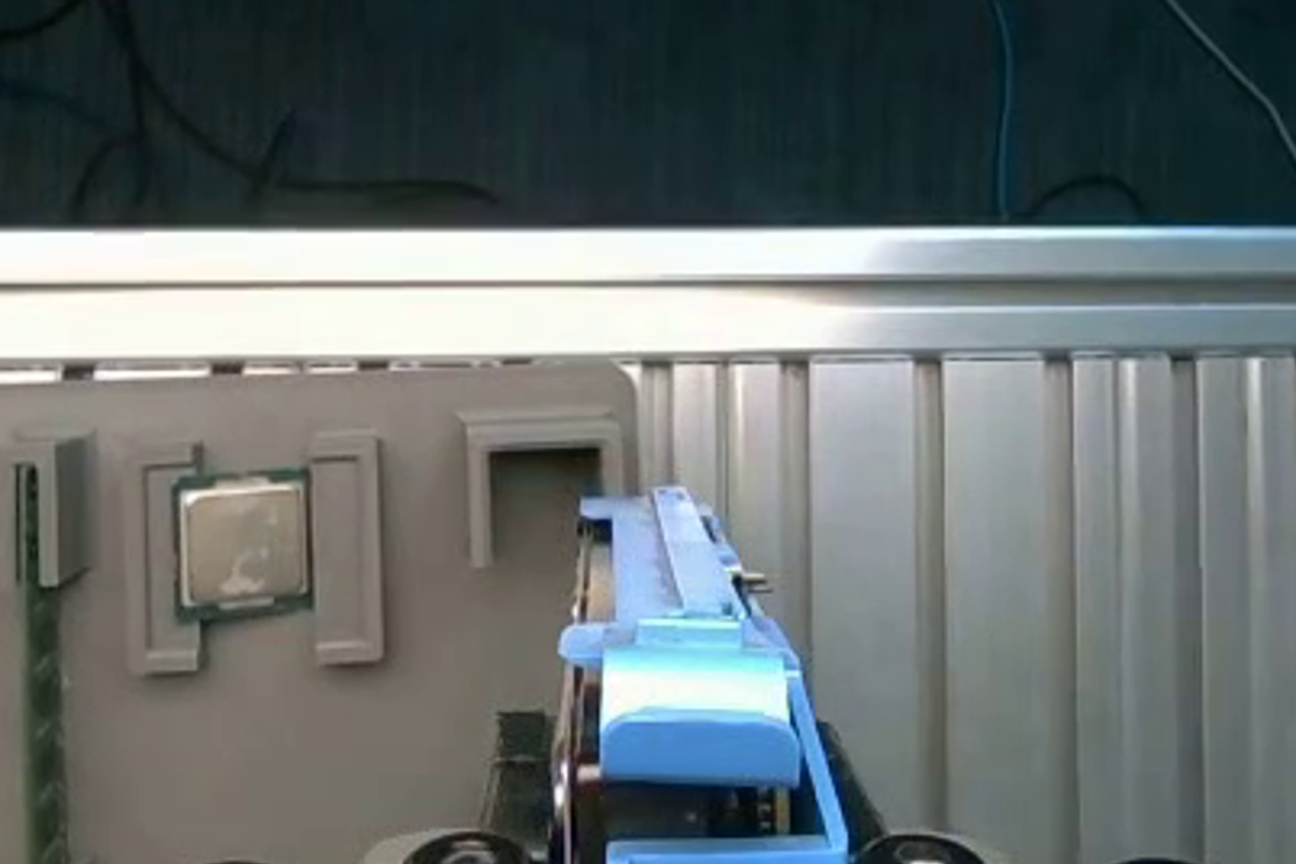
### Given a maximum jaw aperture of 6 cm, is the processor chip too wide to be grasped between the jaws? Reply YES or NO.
NO.

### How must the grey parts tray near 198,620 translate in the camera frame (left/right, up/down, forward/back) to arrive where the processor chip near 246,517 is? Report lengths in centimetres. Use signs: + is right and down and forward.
[1.2, -2.6, 0.3]

